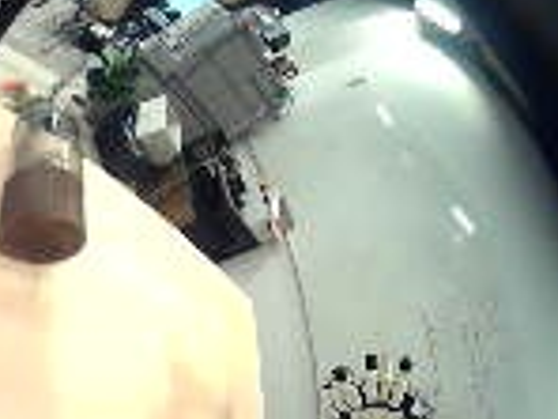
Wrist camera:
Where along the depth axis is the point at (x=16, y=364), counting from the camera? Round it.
0.2 m

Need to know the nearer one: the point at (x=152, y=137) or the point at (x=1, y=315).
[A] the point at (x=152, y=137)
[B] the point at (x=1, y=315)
[B] the point at (x=1, y=315)

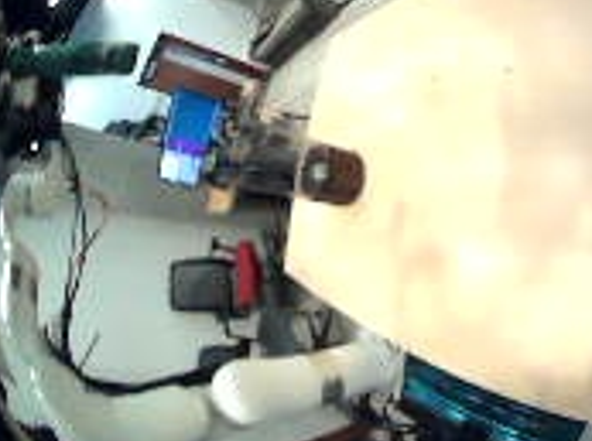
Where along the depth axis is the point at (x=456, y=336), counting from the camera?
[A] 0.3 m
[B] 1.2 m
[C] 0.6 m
[A] 0.3 m

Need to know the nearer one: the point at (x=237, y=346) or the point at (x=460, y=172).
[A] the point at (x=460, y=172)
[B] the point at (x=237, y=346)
[A] the point at (x=460, y=172)

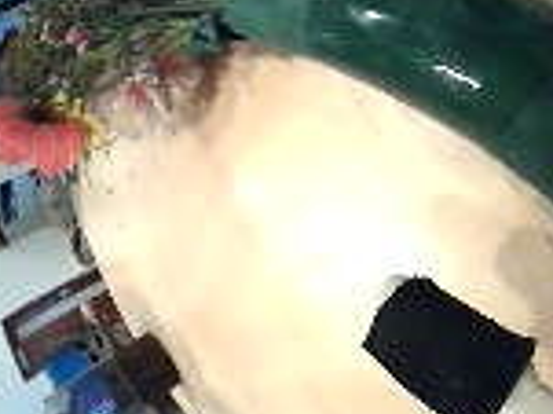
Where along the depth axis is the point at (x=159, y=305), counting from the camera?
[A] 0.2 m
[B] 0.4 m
[B] 0.4 m

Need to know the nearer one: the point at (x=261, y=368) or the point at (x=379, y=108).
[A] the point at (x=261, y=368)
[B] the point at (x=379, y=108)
[B] the point at (x=379, y=108)

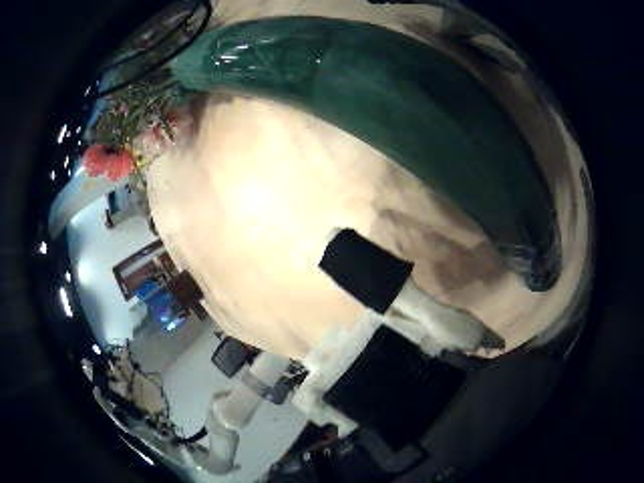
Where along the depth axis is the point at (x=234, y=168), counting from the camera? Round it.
0.1 m

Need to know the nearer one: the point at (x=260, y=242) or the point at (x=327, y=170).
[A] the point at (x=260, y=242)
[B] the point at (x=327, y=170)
[B] the point at (x=327, y=170)

